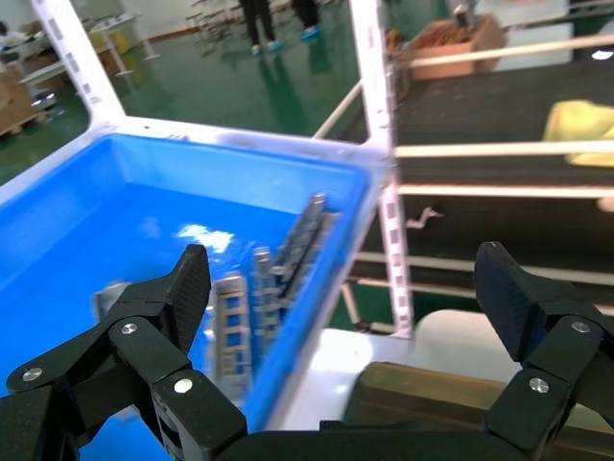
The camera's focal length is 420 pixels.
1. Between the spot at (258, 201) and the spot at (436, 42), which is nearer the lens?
the spot at (258, 201)
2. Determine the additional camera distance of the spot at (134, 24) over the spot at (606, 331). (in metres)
5.53 metres
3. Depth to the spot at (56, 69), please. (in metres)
4.51 metres
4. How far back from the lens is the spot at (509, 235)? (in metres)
1.33 metres
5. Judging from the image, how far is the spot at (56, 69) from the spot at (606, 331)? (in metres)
5.48 metres
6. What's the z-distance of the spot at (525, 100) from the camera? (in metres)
1.22 metres
